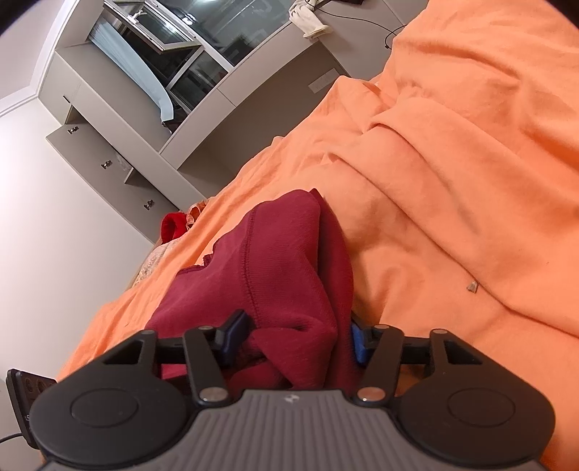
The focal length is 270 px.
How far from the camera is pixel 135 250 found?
6.188 ft

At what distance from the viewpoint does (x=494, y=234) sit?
0.330 feet

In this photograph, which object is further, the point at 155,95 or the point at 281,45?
the point at 155,95

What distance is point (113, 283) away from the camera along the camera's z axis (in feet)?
5.407

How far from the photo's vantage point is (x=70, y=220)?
4.890ft

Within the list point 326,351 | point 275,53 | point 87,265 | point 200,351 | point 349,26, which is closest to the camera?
point 200,351

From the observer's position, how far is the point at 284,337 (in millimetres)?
108

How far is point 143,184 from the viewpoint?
2115 millimetres

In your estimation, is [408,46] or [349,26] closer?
[408,46]

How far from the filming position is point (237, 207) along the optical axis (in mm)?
461

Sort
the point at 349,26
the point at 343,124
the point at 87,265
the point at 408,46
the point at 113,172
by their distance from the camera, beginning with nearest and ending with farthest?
the point at 408,46 → the point at 343,124 → the point at 349,26 → the point at 87,265 → the point at 113,172

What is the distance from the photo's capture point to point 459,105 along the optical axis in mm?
133

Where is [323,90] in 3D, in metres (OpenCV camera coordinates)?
(0.235, -1.239, 1.790)

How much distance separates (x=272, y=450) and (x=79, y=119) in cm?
286.7

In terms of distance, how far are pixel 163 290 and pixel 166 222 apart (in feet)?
3.127

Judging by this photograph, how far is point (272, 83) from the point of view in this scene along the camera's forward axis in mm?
1786

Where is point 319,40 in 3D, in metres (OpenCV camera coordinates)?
(0.148, -1.175, 1.153)

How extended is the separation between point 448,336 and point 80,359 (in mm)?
954

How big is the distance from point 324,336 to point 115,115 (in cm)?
223.5

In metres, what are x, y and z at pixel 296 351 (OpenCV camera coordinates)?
(0.001, 0.040, 0.102)

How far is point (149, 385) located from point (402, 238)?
0.161 metres

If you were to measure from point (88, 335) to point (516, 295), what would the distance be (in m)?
1.035

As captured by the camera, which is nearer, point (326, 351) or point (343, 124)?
point (326, 351)
